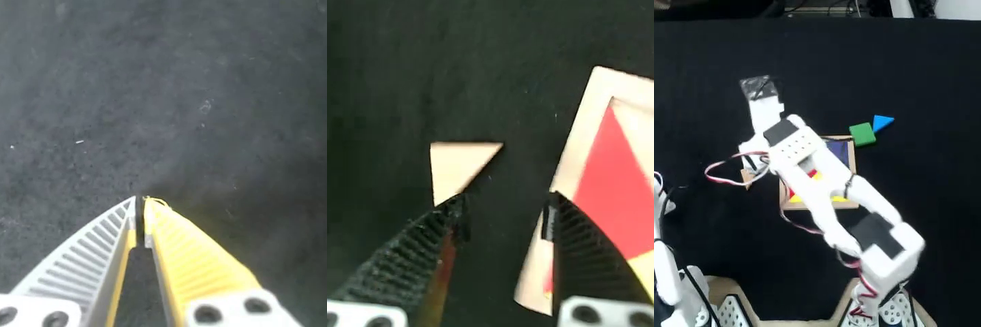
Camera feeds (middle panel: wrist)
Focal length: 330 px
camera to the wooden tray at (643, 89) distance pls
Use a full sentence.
Along the camera's viewing axis, the wooden tray at (643, 89) is 14.6 cm out.
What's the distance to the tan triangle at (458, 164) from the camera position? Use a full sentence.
The tan triangle at (458, 164) has a depth from the camera of 17.2 cm.
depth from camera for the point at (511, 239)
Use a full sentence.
The estimated depth of the point at (511, 239) from the camera is 17.6 cm.
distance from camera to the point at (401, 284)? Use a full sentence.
The distance from the camera to the point at (401, 284) is 8.6 cm.
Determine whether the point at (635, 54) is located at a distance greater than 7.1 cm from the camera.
yes
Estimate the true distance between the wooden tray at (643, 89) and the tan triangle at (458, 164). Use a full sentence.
Going straight from the wooden tray at (643, 89) to the tan triangle at (458, 164) covers 9.3 cm.
